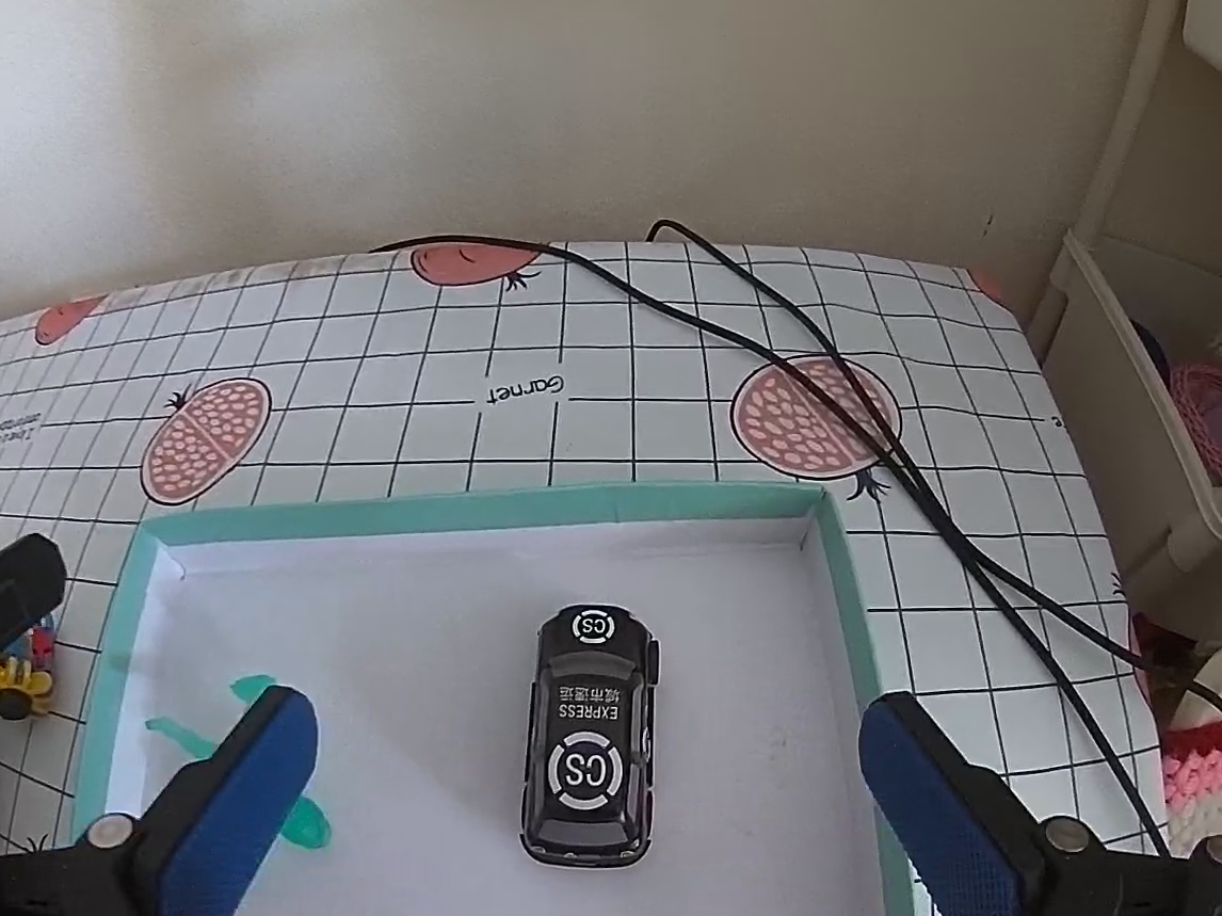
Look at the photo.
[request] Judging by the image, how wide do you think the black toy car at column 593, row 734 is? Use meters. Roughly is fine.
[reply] 0.03 m
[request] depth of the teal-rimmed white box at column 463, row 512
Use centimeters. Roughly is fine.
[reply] 19 cm
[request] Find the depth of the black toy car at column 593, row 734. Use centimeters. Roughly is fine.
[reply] 15 cm
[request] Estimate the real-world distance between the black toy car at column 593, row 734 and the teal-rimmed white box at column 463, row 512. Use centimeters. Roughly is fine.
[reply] 8 cm
